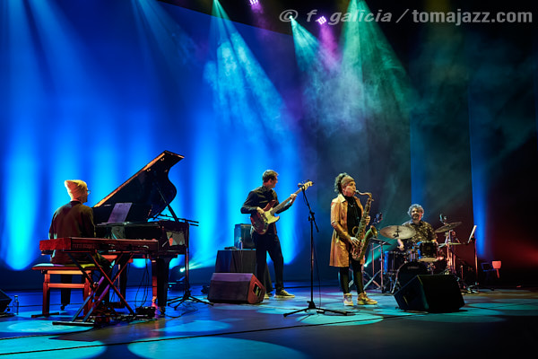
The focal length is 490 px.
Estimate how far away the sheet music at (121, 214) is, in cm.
549.6
